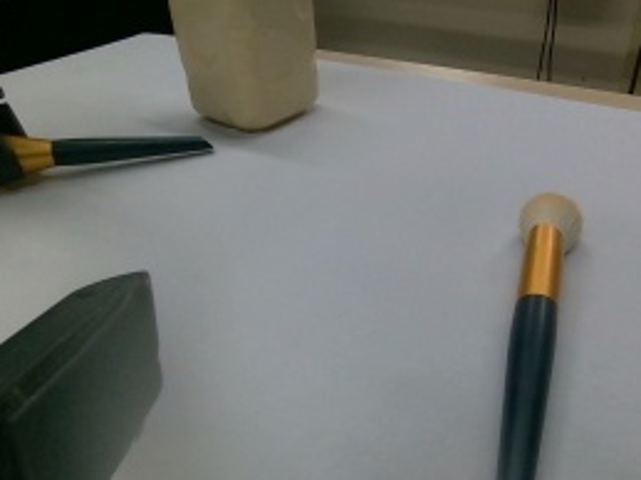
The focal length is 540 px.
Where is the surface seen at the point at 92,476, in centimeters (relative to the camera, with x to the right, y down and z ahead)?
(-2.9, 3.0, 7.0)

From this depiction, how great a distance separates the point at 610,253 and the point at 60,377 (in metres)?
0.251

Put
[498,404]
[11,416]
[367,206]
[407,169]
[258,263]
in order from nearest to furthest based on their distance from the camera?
[11,416] → [498,404] → [258,263] → [367,206] → [407,169]

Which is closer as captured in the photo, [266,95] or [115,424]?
[115,424]

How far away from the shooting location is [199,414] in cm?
19.4

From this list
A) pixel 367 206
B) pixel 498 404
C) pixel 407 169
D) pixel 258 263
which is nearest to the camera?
pixel 498 404

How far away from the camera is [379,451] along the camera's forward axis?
6.79 inches

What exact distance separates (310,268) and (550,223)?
113 mm

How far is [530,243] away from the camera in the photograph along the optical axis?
0.765 ft

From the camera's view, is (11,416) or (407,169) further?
(407,169)

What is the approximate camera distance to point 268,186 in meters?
0.333

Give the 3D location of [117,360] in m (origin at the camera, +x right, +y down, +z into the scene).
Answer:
(-0.028, 0.017, 0.076)

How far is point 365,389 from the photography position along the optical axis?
0.195m

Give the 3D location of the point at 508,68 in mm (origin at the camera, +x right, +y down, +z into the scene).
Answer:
(529, -483, 1477)

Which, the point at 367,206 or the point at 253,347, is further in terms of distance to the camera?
the point at 367,206

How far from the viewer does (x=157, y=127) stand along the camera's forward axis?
0.429 metres

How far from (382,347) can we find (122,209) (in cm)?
18.8

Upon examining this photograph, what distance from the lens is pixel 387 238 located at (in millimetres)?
276

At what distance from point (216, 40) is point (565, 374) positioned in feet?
0.989

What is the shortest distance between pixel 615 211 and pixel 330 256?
0.156m

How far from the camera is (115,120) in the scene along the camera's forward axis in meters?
0.449

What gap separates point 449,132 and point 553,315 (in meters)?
0.213

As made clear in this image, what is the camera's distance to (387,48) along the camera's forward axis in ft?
5.435
